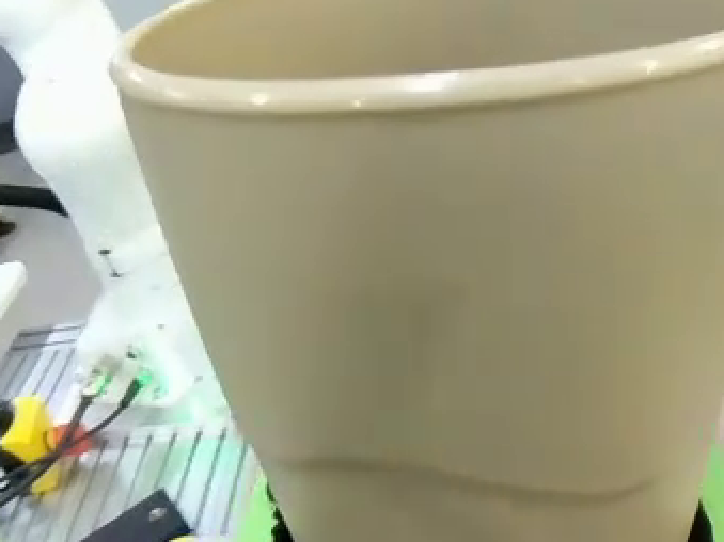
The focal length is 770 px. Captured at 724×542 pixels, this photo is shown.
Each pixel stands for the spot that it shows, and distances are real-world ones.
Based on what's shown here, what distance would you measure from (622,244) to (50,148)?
0.642 metres

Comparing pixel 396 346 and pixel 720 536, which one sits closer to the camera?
pixel 396 346

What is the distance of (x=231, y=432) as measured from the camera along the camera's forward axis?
2.562 feet

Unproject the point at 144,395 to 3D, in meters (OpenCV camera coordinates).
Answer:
(-0.236, 0.133, 0.805)

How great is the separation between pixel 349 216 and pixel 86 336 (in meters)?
0.836

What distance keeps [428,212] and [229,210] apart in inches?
0.72

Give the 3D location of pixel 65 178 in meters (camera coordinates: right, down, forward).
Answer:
(-0.263, -0.080, 0.648)

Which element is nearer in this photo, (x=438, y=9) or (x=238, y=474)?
(x=438, y=9)

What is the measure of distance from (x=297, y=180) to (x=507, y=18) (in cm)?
7.3

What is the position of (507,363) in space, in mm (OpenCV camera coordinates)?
(13, 8, 69)

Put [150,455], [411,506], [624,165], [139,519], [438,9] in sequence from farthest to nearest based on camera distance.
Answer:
[150,455], [139,519], [438,9], [411,506], [624,165]

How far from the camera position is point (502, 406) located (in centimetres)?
7.2

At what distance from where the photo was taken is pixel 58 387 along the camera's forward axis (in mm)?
907

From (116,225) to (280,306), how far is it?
686 mm

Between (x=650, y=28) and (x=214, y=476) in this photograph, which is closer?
(x=650, y=28)

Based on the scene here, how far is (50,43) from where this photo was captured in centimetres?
63.9

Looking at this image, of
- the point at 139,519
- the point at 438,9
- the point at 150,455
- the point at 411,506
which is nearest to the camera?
the point at 411,506

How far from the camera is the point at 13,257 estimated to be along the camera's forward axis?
9.747 feet

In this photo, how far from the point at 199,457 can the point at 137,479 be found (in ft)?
0.233

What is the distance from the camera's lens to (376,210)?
0.061 m

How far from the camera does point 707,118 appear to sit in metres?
0.058

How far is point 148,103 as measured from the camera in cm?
6.7

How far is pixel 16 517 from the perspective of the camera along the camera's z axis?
759 millimetres
